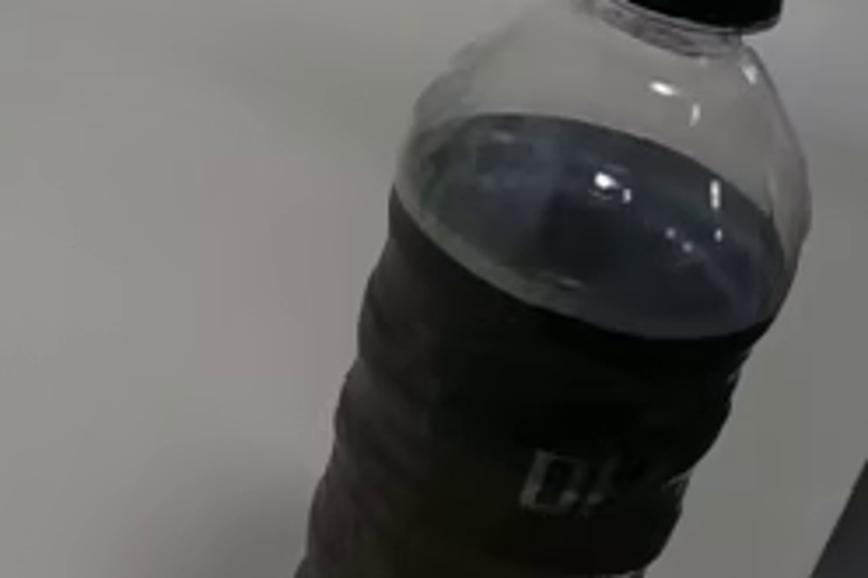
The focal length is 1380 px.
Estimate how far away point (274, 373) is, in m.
0.38
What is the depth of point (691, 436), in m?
0.23
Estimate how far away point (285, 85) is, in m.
0.52
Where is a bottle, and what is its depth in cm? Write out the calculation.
Pixel: (554, 380)
Edge pixels: (384, 252), (755, 344)
Size in pixels = √((755 - 384)² + (344 - 252)²) = 382 px
True size ≈ 6.1 cm
Depth = focal length · true size / size in pixels = 1380 · 6.1 / 382 = 22.0 cm
